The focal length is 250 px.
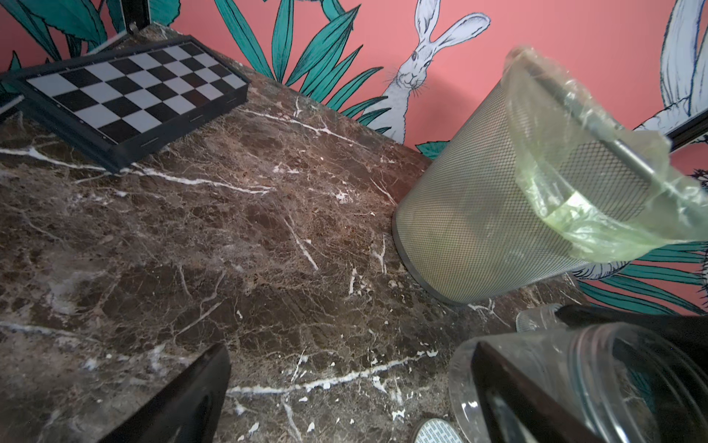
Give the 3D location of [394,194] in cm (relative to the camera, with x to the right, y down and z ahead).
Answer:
(9.5, -3.9, 50.8)

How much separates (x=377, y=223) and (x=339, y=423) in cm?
26.9

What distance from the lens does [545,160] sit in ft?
0.76

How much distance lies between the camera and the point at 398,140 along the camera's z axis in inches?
26.77

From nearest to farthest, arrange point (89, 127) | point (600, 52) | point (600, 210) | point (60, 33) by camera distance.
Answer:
point (600, 210)
point (89, 127)
point (60, 33)
point (600, 52)

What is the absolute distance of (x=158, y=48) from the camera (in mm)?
373

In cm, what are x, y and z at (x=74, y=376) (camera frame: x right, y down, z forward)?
(-21.3, 11.8, 19.3)

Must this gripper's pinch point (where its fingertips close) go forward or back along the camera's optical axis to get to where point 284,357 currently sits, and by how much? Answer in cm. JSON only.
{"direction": "forward", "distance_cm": 16.9}

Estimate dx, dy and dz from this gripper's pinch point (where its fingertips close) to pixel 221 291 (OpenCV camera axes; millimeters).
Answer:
(-138, 28, 176)

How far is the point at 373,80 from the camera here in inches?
22.27

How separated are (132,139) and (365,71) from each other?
45.0cm

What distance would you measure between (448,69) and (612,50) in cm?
33.5

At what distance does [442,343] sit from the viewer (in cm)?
36.4

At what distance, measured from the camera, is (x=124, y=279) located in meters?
0.24

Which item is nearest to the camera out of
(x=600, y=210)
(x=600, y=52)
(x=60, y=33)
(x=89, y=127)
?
(x=600, y=210)

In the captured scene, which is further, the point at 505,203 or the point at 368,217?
the point at 368,217

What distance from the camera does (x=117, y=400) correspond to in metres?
0.20

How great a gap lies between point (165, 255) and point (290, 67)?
0.45 metres

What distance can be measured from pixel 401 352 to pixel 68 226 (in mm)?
388

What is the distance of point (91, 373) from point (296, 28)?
1.843 feet

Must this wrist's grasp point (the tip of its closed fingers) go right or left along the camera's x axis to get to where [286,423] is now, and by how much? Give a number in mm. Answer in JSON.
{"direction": "left", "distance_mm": 58}

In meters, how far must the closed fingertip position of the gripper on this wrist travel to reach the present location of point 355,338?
0.23

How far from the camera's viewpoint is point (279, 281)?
305mm

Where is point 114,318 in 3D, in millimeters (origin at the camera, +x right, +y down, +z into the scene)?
(-209, 86, 221)

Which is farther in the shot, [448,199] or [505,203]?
[448,199]

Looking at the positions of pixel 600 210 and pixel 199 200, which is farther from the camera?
pixel 199 200

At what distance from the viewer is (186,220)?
0.29 m
